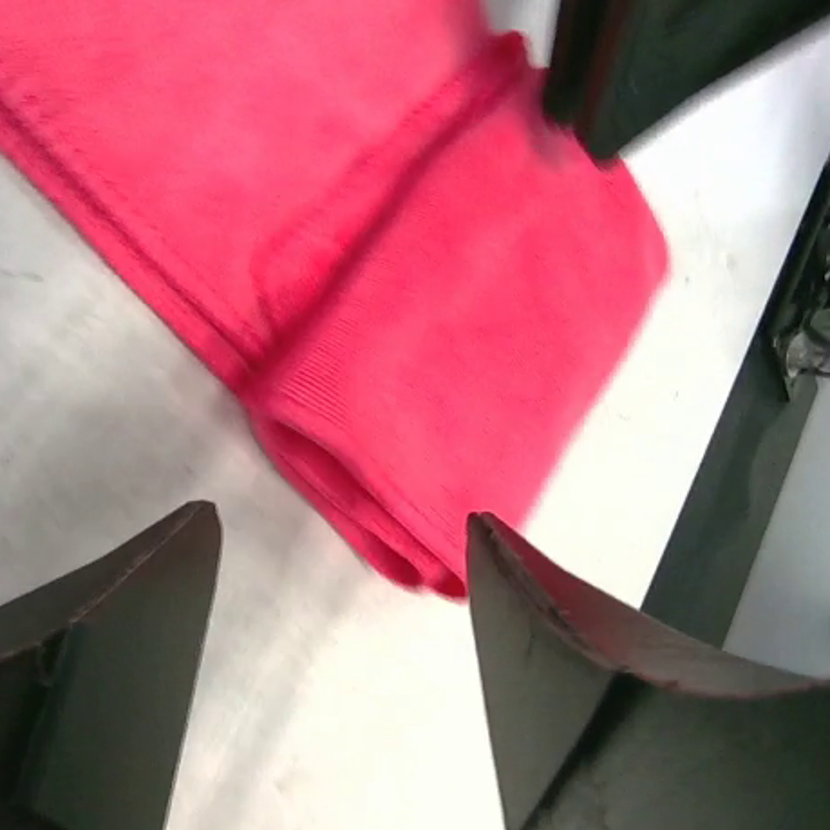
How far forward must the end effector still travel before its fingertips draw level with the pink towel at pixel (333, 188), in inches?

For the fingertips to be even with the pink towel at pixel (333, 188), the arm must advance 3.6 in.

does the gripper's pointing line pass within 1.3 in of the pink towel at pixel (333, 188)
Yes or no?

yes

